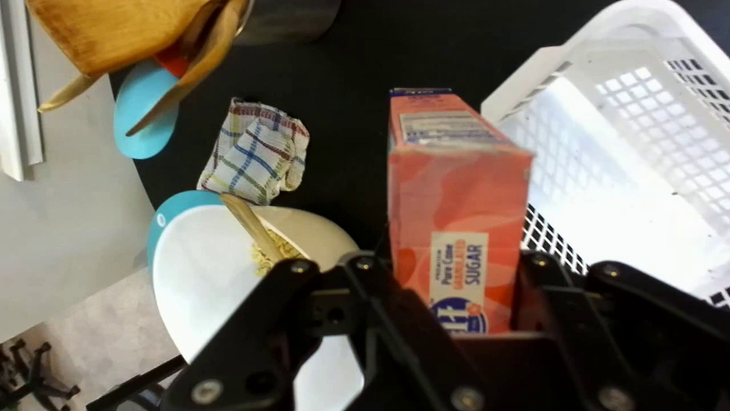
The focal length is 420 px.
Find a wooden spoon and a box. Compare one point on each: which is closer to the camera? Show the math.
Wooden spoon: pixel (219, 41), depth ≈ 29.5 cm
Box: pixel (457, 166), depth ≈ 12.1 cm
Depths: 12.1 < 29.5
Closer to the camera: box
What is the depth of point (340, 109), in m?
0.516
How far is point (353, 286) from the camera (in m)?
0.116
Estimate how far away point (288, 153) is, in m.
0.568
